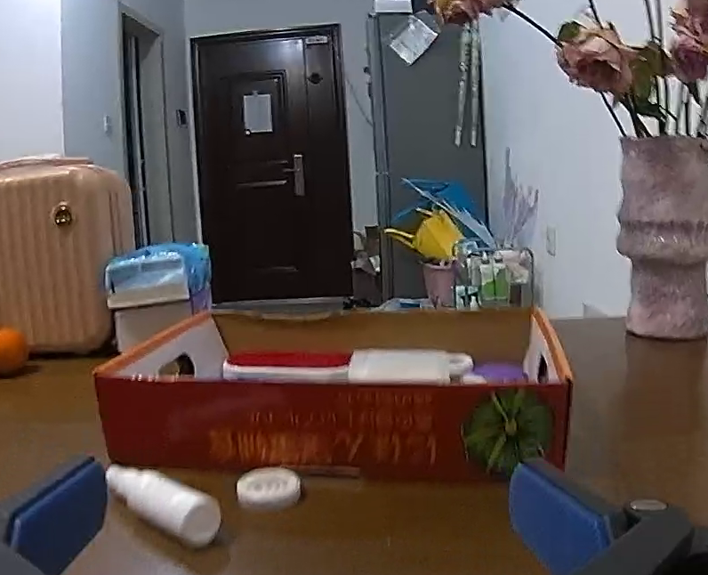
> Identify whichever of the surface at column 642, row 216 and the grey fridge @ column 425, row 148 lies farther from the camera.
the grey fridge @ column 425, row 148
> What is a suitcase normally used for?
It is used to carry clothes and belongings when travelling.
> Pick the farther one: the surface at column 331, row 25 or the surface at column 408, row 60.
the surface at column 331, row 25
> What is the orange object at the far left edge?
An orange fruit
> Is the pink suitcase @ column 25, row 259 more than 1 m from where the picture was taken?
nope
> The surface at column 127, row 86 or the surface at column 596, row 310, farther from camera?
the surface at column 127, row 86
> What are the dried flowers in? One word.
Vase
